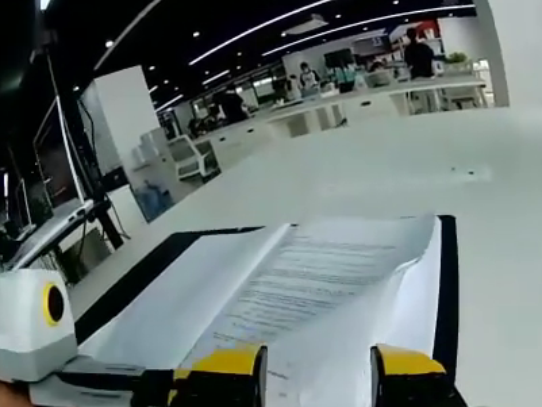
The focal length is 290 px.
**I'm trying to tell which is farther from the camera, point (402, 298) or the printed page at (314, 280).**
The printed page at (314, 280).

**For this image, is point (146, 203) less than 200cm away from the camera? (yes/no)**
No.

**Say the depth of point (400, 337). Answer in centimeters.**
15.6cm.

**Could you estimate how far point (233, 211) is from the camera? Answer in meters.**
0.535m.

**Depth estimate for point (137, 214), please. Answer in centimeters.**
195.6cm.

